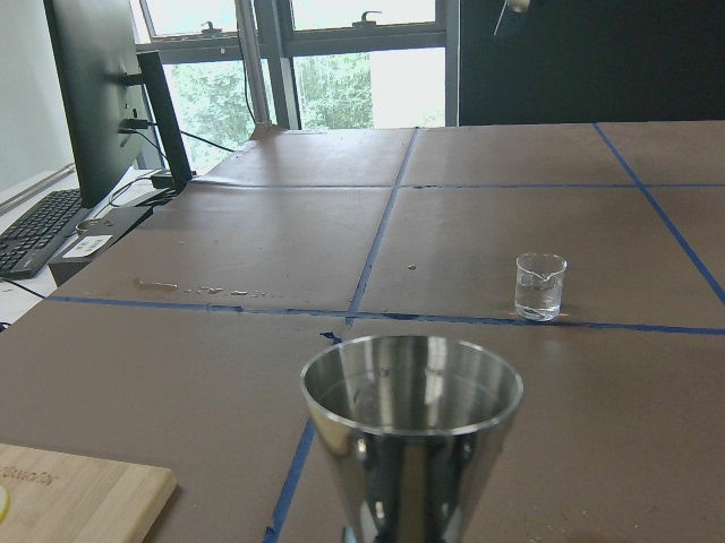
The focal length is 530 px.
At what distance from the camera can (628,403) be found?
1.453 feet

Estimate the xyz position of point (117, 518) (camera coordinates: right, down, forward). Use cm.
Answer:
(-16.9, 16.8, 36.0)

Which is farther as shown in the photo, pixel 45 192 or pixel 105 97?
pixel 45 192

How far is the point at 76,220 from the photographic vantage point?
111.4 cm

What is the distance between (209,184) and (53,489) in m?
0.71

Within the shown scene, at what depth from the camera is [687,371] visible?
47.0 cm

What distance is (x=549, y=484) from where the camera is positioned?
380 millimetres

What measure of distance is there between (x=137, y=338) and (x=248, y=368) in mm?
148

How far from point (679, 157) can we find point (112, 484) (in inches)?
39.98

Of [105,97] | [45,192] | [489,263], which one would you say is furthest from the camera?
[45,192]

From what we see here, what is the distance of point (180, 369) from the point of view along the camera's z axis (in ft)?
1.72

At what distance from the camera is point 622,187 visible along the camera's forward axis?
33.52 inches

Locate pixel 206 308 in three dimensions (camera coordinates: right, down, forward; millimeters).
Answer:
(-184, 40, 622)

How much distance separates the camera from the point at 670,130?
110.4cm

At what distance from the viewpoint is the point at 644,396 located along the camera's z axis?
448mm

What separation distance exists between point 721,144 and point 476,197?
1.756ft

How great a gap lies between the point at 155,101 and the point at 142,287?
1.655ft

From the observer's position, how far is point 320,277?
0.67 m

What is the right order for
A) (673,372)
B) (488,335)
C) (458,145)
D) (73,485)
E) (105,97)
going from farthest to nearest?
1. (458,145)
2. (105,97)
3. (488,335)
4. (673,372)
5. (73,485)

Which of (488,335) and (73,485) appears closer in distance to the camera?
(73,485)

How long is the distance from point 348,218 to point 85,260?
1.379 feet

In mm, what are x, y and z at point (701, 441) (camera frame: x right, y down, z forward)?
(260, 129, 402)

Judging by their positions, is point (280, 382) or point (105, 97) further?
point (105, 97)
